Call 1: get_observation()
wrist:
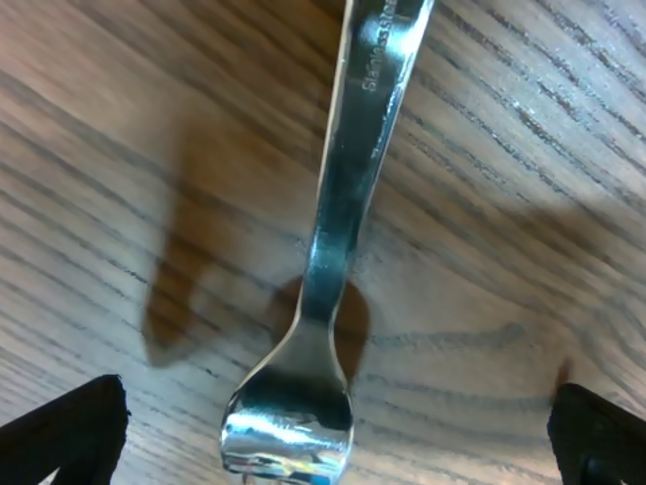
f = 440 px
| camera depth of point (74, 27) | 0.07 metres |
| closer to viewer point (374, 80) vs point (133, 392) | point (374, 80) |
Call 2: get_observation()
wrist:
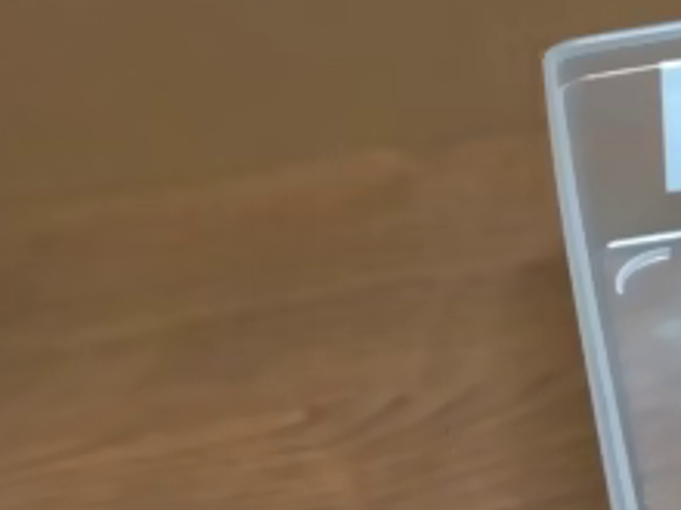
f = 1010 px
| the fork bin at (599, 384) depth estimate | 0.23 metres |
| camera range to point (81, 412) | 0.45 metres |
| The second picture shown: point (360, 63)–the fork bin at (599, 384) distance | 0.41 metres |
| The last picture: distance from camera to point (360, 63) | 0.61 metres |
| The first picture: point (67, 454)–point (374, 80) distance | 0.08 metres |
